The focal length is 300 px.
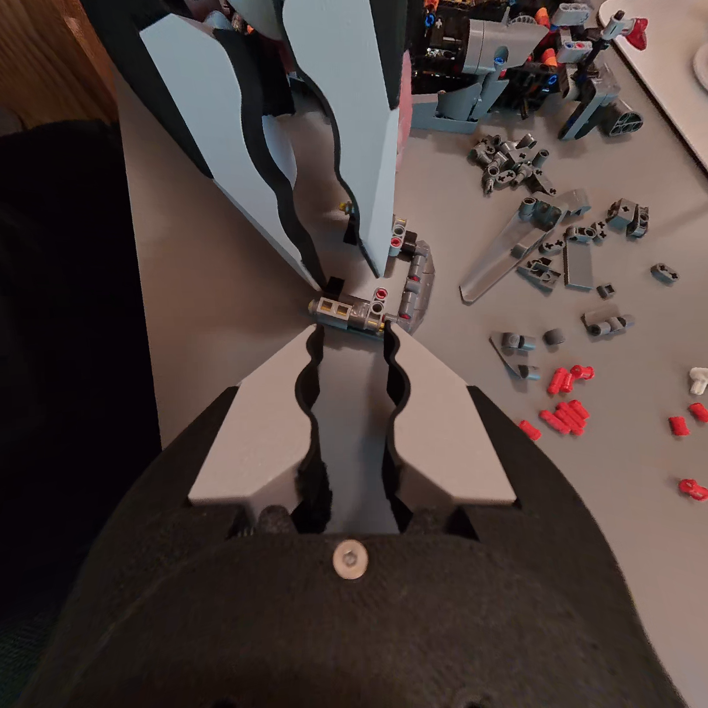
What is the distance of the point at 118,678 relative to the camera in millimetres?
38

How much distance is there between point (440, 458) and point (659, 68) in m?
0.381

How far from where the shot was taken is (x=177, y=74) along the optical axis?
0.095 metres

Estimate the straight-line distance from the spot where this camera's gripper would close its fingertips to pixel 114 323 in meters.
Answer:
0.196

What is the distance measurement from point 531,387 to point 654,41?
0.334 m

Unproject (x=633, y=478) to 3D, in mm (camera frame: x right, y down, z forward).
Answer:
(142, 63, 151)

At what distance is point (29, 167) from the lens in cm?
27.6

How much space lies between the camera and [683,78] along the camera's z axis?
23.9 cm

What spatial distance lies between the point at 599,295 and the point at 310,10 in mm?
198

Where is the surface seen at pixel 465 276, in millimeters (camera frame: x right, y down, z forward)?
(67, -46, 177)

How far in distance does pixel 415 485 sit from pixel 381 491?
0.079 meters

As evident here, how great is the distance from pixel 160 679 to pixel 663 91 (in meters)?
0.413

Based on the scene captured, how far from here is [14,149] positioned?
0.294 metres

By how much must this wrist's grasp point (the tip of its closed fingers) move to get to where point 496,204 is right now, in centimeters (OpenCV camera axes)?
(9.3, -8.3, 4.1)

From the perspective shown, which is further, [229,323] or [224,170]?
[229,323]

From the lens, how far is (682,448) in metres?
0.158

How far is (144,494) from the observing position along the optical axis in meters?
0.063

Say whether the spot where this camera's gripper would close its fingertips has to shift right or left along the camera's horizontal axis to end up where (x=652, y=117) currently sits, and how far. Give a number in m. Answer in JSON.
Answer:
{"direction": "right", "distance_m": 0.228}

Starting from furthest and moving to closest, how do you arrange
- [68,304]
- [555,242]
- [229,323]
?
[68,304]
[555,242]
[229,323]

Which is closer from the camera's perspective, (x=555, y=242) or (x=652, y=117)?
(x=555, y=242)

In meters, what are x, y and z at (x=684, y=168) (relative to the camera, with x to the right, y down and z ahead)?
(0.240, -0.135, 0.216)

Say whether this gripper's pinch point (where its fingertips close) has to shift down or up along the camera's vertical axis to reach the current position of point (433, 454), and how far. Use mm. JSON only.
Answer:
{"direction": "down", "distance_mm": 39}

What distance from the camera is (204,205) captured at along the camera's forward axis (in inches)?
6.89

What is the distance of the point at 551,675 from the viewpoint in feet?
0.126

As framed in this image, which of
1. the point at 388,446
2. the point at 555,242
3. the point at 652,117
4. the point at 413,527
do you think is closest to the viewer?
the point at 413,527

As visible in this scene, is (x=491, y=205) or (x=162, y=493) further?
(x=491, y=205)

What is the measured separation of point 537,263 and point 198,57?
0.597 ft
